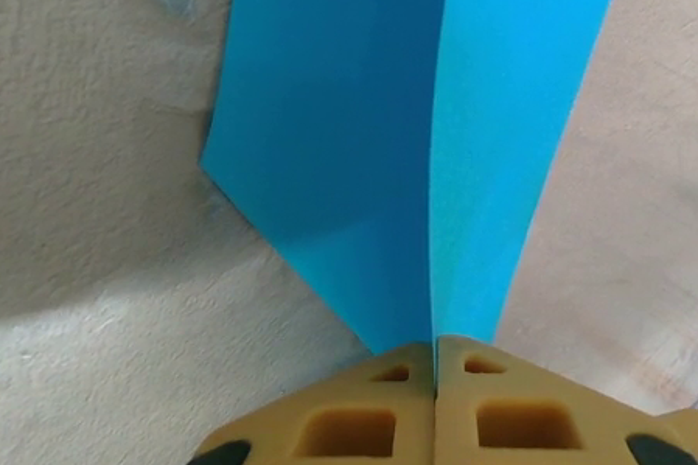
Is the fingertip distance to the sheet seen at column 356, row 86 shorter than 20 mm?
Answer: no
